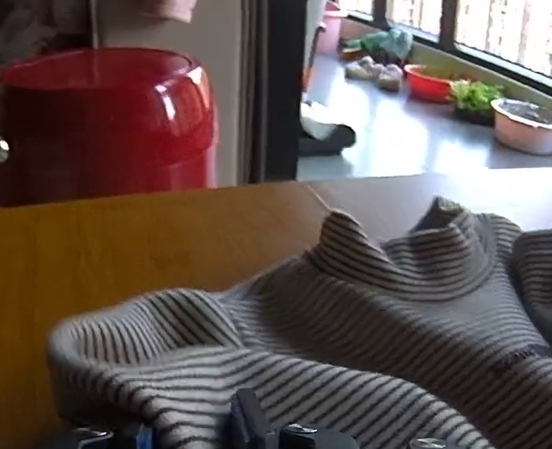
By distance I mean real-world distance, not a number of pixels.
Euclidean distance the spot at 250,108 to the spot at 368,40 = 238.4 cm.
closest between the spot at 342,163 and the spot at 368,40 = The spot at 342,163.
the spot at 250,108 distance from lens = 114.6 cm.
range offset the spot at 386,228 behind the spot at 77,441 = 26.1 cm.
